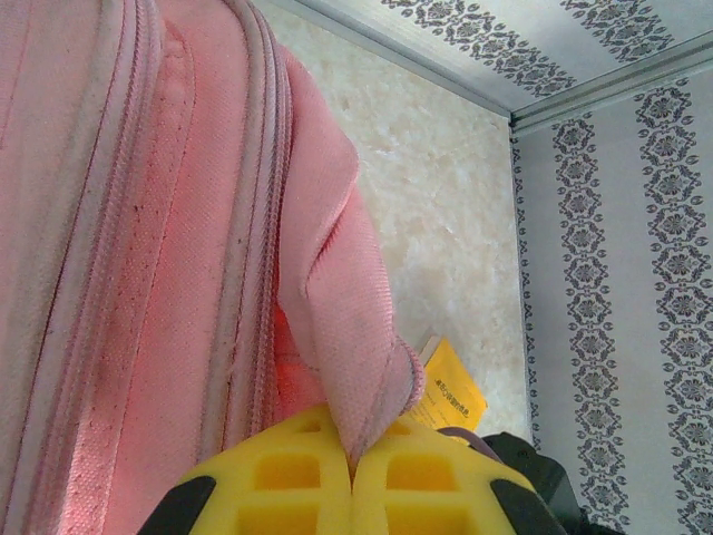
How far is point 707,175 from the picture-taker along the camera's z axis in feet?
2.053

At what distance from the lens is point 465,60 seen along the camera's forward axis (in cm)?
66.0

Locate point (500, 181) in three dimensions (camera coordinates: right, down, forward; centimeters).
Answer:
(25.2, -14.6, 73.8)

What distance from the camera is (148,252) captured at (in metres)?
0.110

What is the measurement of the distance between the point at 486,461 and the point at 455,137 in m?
0.654

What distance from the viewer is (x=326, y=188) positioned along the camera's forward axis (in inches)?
3.69

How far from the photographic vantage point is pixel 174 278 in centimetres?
10.9

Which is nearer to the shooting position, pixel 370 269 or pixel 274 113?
pixel 370 269

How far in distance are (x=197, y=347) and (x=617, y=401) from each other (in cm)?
77.0

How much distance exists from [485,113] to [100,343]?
74.0cm

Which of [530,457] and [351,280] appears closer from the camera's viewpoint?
[351,280]

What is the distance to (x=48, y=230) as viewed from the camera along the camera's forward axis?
0.328ft

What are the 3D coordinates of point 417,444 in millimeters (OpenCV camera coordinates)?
(11, 30, 73)

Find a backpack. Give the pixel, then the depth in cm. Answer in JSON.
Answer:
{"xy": [134, 246], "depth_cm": 11.0}

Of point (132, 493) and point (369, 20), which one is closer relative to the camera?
point (132, 493)

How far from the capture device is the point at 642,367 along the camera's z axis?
0.668 m

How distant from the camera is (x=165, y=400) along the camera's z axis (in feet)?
0.342

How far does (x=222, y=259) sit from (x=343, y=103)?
0.461 m
